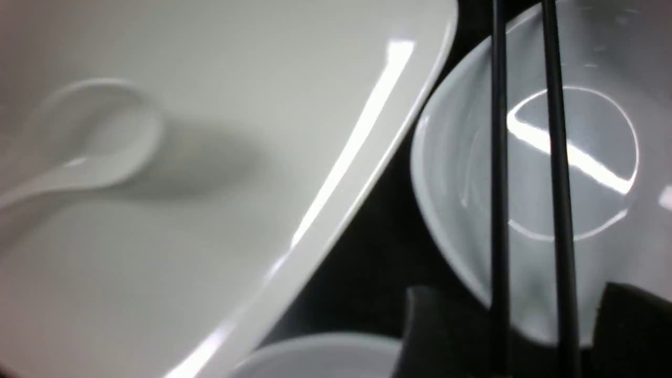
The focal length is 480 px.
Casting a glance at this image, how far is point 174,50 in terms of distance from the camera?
19.8 cm

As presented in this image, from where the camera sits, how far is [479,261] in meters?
0.18

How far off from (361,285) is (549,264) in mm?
77

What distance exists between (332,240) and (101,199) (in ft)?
0.34

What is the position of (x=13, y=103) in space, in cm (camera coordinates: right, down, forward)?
(-14.1, -4.0, 20.3)

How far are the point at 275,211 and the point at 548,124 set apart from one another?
0.12 metres

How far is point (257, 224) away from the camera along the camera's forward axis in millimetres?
198

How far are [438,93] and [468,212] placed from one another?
4.6 centimetres

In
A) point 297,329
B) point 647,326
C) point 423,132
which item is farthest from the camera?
point 297,329

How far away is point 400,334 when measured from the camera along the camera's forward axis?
0.685 ft

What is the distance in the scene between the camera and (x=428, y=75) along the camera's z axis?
182 mm

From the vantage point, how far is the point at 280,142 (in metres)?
0.20

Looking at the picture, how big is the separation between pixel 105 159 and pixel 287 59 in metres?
0.09

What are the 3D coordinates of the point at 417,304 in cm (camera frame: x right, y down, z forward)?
(1.5, 2.2, 9.9)

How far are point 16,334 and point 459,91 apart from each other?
212 mm

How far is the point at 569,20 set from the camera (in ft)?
0.57

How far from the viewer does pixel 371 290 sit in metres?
0.21

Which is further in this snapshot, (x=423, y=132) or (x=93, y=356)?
(x=93, y=356)

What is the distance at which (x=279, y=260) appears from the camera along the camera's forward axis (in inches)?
7.64

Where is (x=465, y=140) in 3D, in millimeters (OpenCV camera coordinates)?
(45, -21, 179)

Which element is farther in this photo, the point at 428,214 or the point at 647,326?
the point at 428,214

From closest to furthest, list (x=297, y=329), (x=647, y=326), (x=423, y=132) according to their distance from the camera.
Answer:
(x=647, y=326) < (x=423, y=132) < (x=297, y=329)
